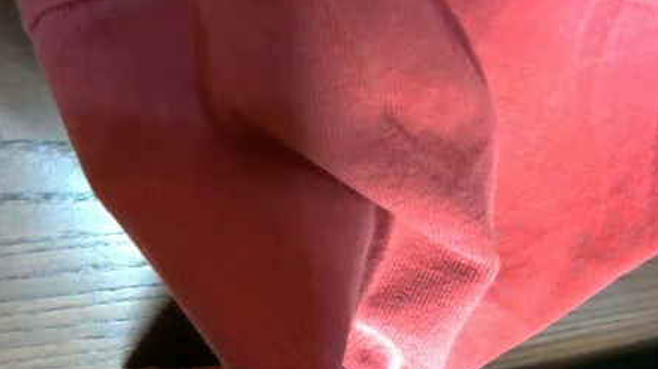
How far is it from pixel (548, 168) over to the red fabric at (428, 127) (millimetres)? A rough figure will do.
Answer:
48
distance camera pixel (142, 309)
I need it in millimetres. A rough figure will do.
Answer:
132
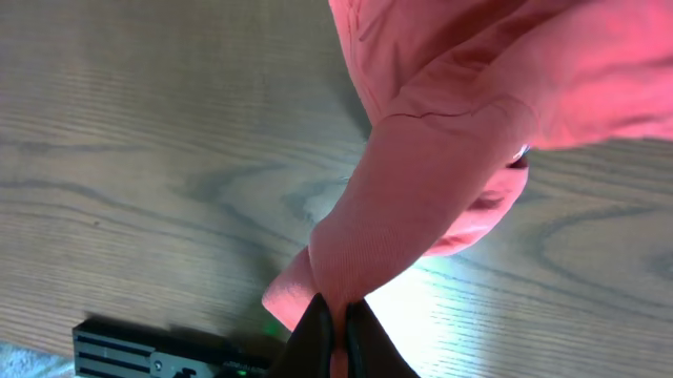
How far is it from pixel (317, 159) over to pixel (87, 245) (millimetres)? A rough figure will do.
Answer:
279
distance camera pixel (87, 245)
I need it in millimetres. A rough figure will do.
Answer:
371
